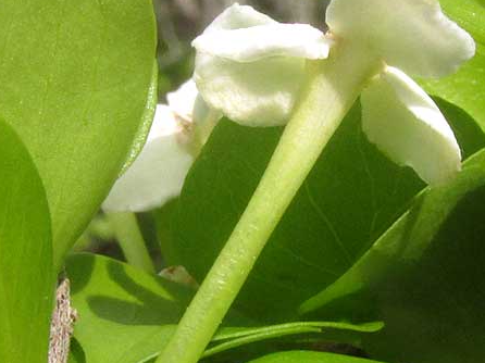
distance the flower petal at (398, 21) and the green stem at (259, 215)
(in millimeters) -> About 16 mm.
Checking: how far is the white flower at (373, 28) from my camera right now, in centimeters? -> About 10.1 cm.
